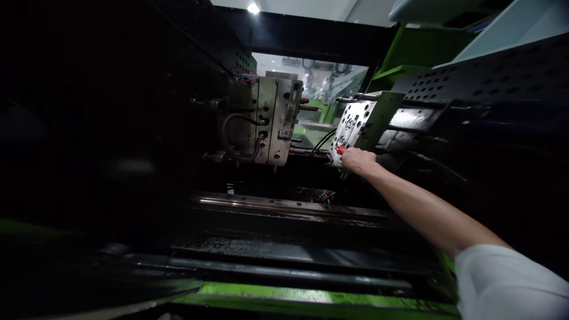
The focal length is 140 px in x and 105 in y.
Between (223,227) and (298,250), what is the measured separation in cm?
24.7

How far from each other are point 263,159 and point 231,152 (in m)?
0.126

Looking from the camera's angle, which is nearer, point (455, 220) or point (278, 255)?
point (455, 220)

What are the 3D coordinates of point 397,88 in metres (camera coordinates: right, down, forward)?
(0.578, -0.481, 0.694)

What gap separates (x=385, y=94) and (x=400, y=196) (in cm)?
34.9

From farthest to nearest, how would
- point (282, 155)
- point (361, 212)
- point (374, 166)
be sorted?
point (282, 155)
point (361, 212)
point (374, 166)

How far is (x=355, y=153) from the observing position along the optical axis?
0.377 metres

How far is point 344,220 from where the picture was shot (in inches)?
15.67

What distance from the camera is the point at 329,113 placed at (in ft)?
8.845

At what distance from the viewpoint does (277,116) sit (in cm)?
42.3

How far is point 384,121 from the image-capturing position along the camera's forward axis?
415mm

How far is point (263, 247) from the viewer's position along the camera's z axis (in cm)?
41.7

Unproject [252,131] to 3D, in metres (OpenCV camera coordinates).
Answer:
(-0.096, -0.127, 0.456)

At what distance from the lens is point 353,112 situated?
511 millimetres

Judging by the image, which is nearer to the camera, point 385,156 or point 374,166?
point 374,166

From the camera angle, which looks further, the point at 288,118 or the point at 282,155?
the point at 282,155

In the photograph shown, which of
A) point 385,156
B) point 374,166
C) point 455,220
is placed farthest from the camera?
point 385,156

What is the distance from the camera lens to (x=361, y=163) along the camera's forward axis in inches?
13.52

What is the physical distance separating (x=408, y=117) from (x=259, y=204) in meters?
0.639

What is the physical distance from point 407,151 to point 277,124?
1.519 feet

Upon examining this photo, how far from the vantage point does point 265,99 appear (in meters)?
0.396

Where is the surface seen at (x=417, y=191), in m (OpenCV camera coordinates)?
(0.247, 0.074, 0.254)

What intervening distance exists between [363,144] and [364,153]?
11.2 centimetres
